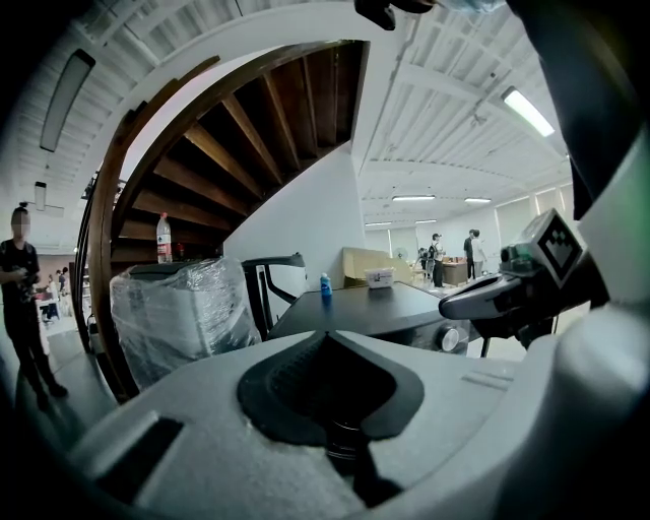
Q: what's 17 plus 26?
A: 43
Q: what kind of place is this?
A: a large indoor room, like a workshop or lab
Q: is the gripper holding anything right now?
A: no, nothing that i can see
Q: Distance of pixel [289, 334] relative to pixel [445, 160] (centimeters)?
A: 364.4 cm
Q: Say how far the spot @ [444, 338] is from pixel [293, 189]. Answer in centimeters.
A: 188.5 cm
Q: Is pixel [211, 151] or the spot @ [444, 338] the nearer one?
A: the spot @ [444, 338]
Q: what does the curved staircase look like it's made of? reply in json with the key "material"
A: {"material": "wood"}
